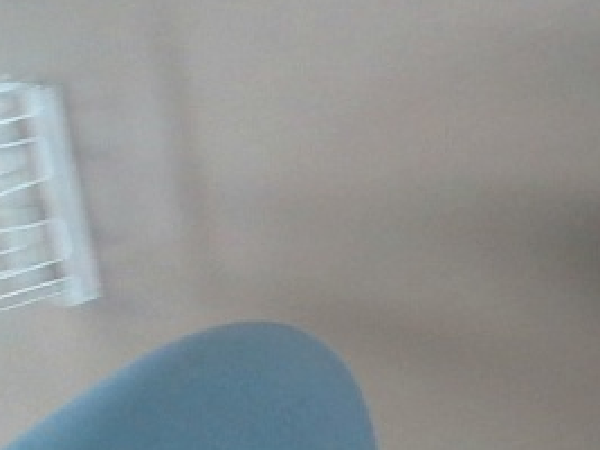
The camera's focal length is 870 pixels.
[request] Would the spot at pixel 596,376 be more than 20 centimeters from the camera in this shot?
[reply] yes
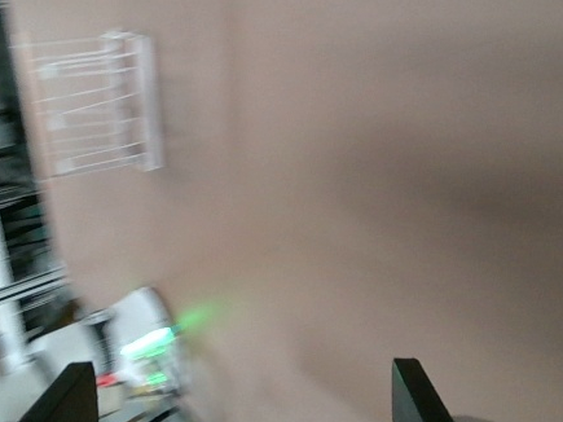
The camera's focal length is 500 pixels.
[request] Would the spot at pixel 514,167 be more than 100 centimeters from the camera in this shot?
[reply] no
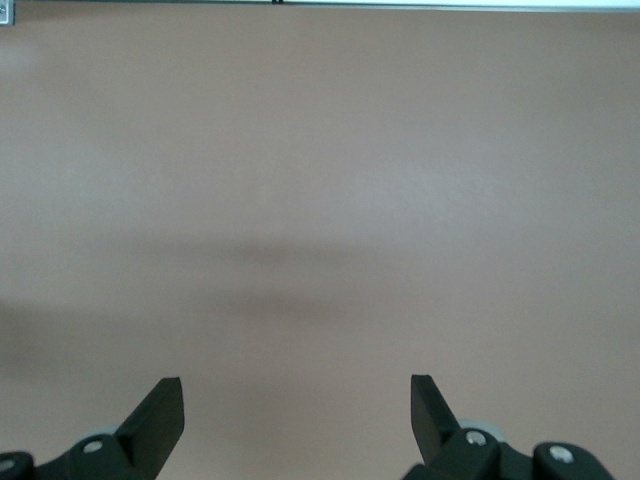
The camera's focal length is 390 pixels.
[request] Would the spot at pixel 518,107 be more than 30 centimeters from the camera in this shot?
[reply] yes
